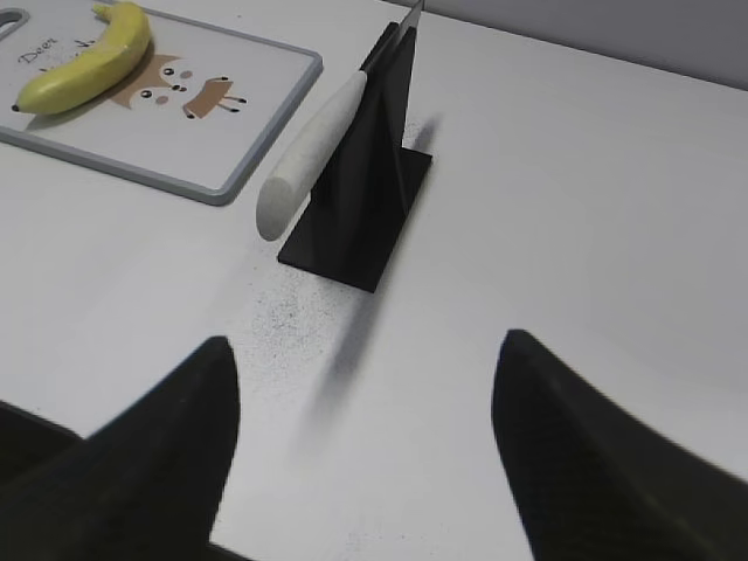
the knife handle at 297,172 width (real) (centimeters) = 2.1
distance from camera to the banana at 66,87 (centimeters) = 48.7
